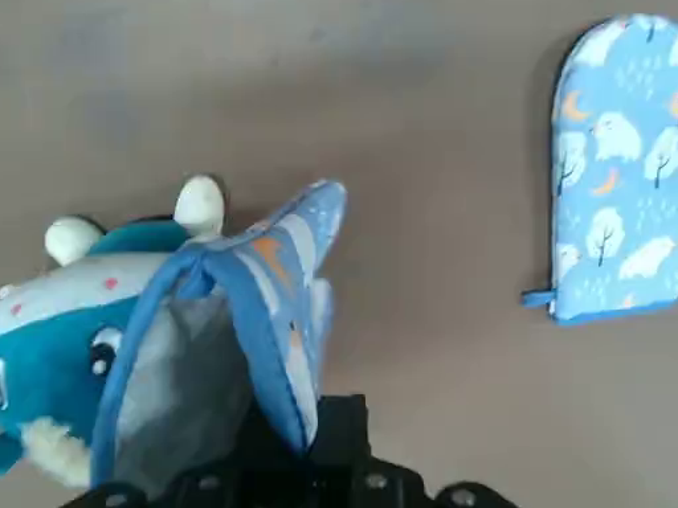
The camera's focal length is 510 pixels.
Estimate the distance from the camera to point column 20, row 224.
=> I'd estimate 15.3 inches.
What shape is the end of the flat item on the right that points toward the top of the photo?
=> It is rounded, like a smooth arch.
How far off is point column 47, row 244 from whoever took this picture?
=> I'd say 14.9 inches.
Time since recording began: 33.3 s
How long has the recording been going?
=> 33.3 seconds
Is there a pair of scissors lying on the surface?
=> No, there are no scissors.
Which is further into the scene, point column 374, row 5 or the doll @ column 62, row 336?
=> Looks like point column 374, row 5.
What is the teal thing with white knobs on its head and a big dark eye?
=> A plush toy animal.
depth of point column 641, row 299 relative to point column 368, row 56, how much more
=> I'd say 4.2 inches.
